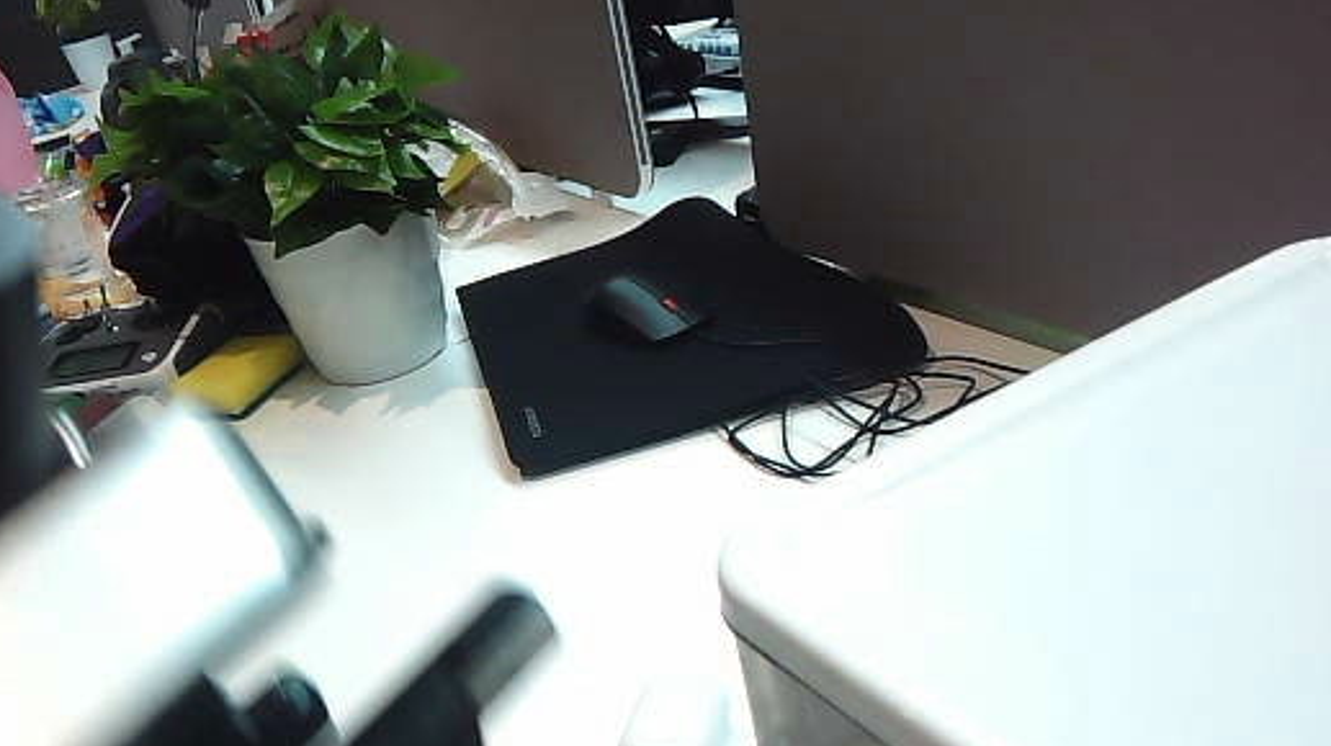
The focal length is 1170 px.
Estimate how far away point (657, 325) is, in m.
0.84
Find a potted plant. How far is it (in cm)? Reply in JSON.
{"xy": [297, 150], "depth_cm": 82.1}
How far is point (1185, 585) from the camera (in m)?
0.17
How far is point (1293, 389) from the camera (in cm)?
20.6
